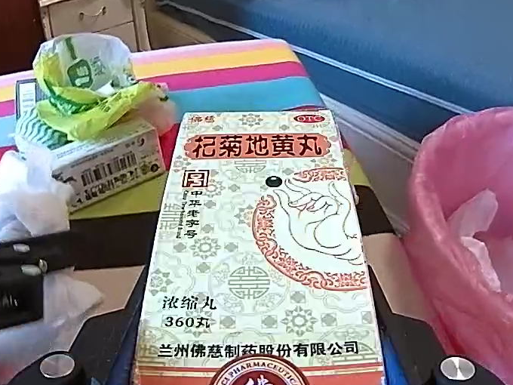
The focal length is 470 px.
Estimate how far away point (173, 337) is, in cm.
9.2
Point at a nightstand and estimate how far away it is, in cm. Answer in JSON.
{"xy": [94, 6], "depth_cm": 157.4}
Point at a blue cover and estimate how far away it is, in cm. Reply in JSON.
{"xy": [481, 35], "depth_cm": 92.7}
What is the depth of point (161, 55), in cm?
50.3
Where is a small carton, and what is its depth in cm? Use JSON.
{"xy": [111, 162], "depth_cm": 27.6}
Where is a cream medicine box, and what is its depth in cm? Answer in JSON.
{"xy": [260, 254], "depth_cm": 10.7}
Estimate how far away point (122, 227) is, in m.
0.26
